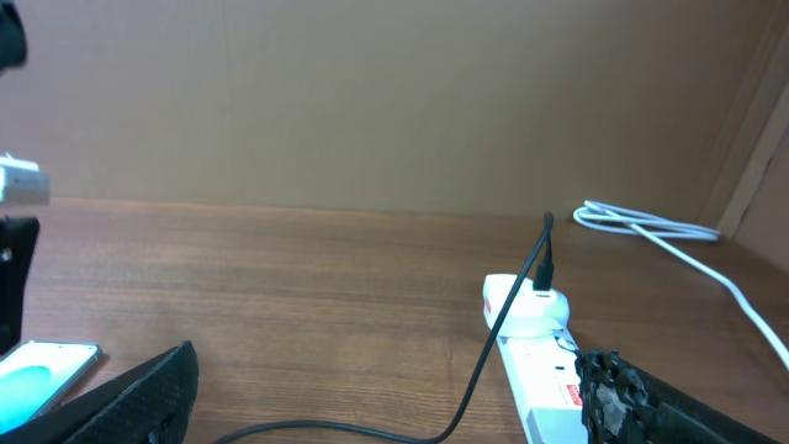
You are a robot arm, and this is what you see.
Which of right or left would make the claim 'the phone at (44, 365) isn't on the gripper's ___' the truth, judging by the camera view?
Right
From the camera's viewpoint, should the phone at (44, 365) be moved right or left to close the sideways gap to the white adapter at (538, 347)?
Right
